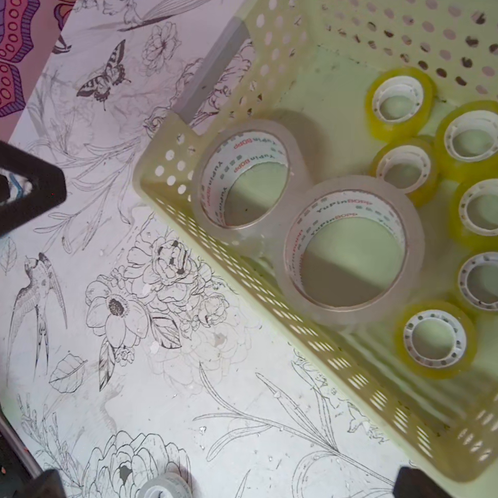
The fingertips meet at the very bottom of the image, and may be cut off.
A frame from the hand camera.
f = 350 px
Question: Is the yellow roll at (409, 83) positioned less than 5.2 inches from the arm's fingertips? Format: JSON
Answer: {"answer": false}

